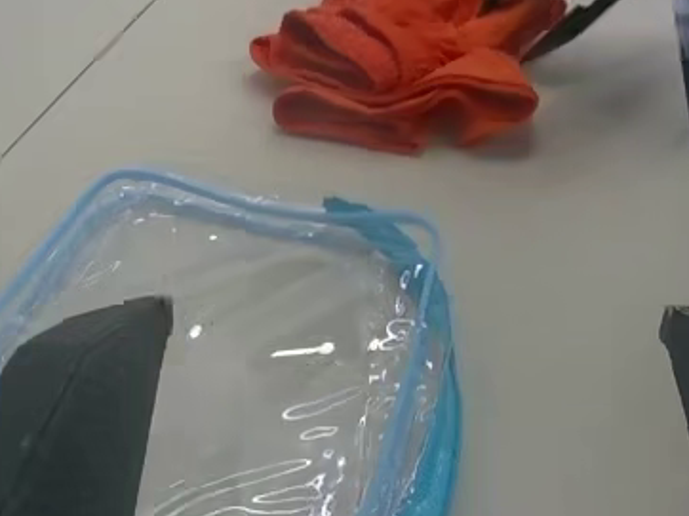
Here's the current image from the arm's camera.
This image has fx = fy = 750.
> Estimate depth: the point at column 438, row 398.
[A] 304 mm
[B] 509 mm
[A]
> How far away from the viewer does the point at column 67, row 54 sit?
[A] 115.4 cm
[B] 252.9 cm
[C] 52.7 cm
[C]
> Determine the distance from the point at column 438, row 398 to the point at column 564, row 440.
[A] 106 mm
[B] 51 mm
[B]
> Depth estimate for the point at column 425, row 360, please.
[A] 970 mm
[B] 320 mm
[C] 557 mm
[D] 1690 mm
[B]
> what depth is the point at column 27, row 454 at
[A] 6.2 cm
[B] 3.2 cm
[A]
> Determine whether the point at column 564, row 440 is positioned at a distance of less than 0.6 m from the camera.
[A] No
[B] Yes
[B]
